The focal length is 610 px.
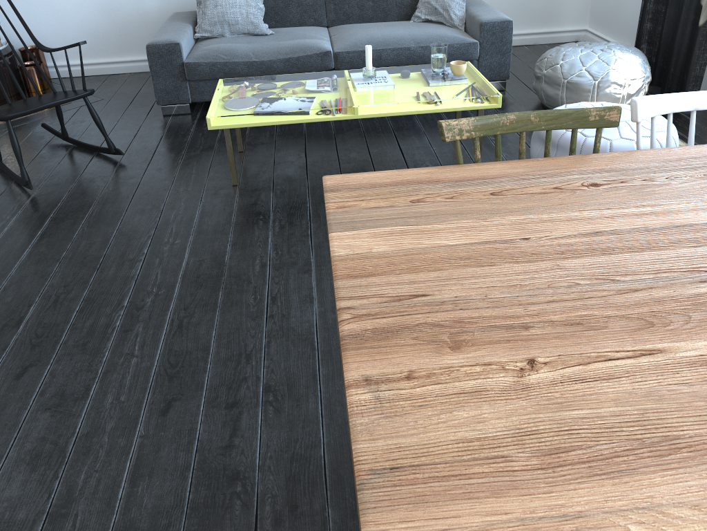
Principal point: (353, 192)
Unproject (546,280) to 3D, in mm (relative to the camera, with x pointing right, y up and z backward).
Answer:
(343, -155, -1079)

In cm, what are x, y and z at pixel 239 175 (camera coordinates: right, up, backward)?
(-59, 9, -317)

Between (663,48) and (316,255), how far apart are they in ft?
9.26

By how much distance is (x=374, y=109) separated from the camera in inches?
116

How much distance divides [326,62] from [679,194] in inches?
113

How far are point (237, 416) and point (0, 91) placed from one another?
3.80m

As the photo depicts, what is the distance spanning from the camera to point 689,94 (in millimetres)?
1607

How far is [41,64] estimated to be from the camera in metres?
4.61

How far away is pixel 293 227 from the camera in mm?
2673

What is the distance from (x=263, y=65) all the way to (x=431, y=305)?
3.12 meters

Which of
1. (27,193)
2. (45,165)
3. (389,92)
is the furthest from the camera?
(389,92)

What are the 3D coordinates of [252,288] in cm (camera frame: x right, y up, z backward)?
(-38, -36, -229)

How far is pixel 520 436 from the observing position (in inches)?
30.8

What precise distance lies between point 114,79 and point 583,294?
460cm

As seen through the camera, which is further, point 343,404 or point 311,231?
point 311,231

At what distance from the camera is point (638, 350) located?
3.00ft

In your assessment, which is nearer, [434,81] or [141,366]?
[141,366]

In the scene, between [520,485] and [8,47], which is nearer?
[520,485]

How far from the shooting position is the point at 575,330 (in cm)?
96

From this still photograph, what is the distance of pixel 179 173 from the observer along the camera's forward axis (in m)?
3.23

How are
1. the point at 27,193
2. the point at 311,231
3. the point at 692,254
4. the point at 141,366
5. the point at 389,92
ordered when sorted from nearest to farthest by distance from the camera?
the point at 692,254, the point at 141,366, the point at 311,231, the point at 27,193, the point at 389,92

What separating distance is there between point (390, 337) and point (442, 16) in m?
3.74

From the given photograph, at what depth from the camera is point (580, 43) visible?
3872 millimetres
